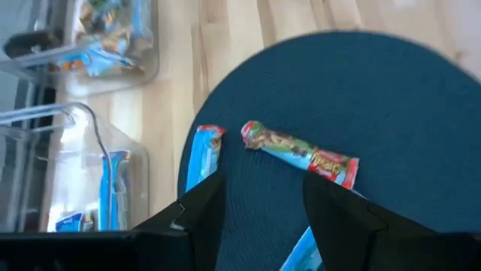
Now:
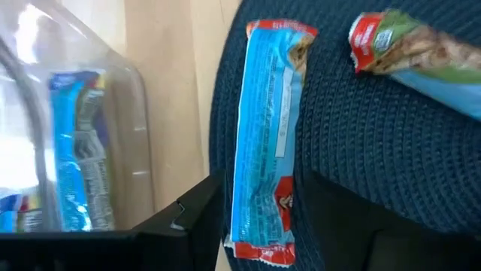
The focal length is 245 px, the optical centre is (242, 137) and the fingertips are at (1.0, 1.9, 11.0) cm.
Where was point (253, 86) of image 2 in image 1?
[195, 156]
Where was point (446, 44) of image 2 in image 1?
[272, 137]
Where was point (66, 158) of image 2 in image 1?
[109, 191]
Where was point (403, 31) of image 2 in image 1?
[256, 131]
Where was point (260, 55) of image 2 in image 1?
[199, 142]
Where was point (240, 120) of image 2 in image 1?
[189, 170]
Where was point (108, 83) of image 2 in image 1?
[131, 157]
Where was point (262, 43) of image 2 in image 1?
[200, 136]
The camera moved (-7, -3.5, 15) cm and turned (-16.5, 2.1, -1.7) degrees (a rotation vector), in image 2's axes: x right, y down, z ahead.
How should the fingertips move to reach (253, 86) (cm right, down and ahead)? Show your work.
In image 1: (195, 156)
Lens distortion: small
Without the rotation = (195, 156) rotated by (16.5, -2.1, 1.7) degrees = (185, 83)
Parallax in x = 185 − 253 = -68 px
Pixels from centre = 185 − 242 = -57 px
Depth = (focal length × move right − pixels from centre × move ahead) / parallax = (245 × (-7) − (-57) × 15) / (-68) = (-1715 − (-855)) / (-68) = -860 / (-68) = 12.6 cm
Right of the camera = (x − centre x) × depth / focal length = (253 − 242) × 12.6 / 245 = 0.6 cm
Down from the camera = (y − centre y) × depth / focal length = (86 − 137) × 12.6 / 245 = -2.6 cm
From the fingertips = (right, down, depth) − fingertips = (0.6, -2.6, 12.6) − (1.0, 1.9, 11.0) = (-0.4, -4.5, 1.6) cm
Would the fingertips close on that exact spot? no
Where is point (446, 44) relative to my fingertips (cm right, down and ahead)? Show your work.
In image 1: (272, 137)
Lens distortion: small
Without the rotation = (272, 137) rotated by (16.5, -2.1, 1.7) degrees = (265, 65)
Parallax in x = 265 − 446 = -181 px
Pixels from centre = 265 − 242 = 23 px
Depth = (focal length × move right − pixels from centre × move ahead) / parallax = (245 × (-7) − 23 × 15) / (-181) = (-1715 − 345) / (-181) = -2060 / (-181) = 11.4 cm
Right of the camera ≈ 9.7 cm
Down from the camera ≈ -4.4 cm
From the fingertips = (right, down, depth) − fingertips = (9.7, -4.4, 11.4) − (1.0, 1.9, 11.0) = (8.7, -6.3, 0.4) cm
Would the fingertips close on that exact spot? no
